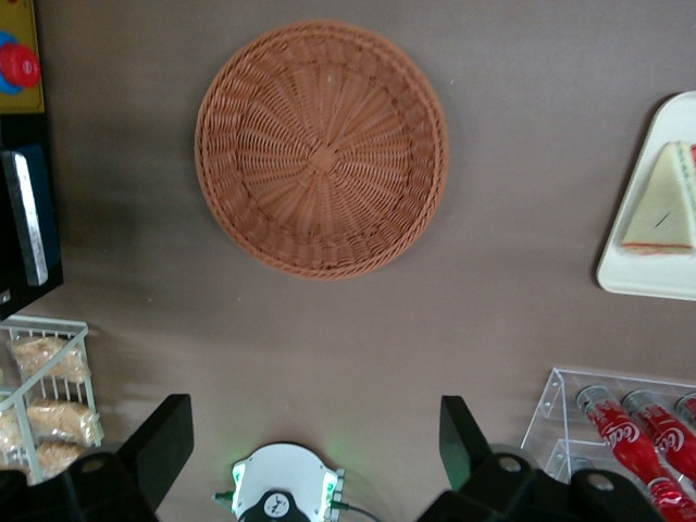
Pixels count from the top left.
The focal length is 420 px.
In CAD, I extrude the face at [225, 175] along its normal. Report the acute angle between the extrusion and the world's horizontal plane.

36°

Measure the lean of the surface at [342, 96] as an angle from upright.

88°

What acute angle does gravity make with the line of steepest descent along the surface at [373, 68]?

30°

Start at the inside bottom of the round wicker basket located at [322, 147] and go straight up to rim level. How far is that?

4.4 cm

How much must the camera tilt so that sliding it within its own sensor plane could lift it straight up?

67°

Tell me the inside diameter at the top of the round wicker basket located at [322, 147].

27.4 cm

